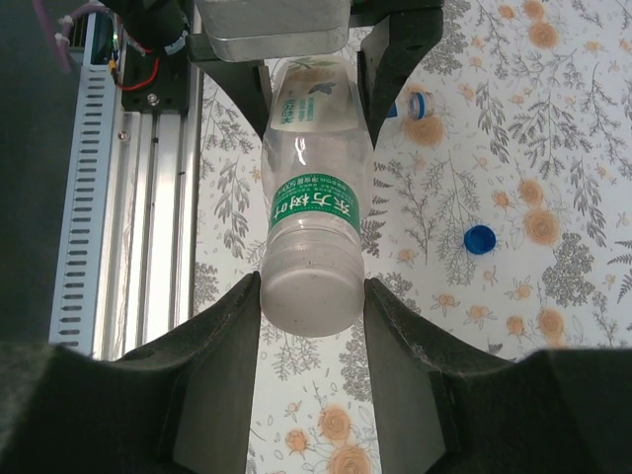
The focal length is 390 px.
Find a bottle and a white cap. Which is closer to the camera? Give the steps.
Bottle: pixel (317, 158), depth ~ 17.9 cm
White cap: pixel (312, 272), depth ~ 13.6 cm
Comparison: 13.6 < 17.9
Answer: white cap
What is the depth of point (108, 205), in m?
0.400
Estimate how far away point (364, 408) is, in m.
0.374
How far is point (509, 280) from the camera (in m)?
0.417
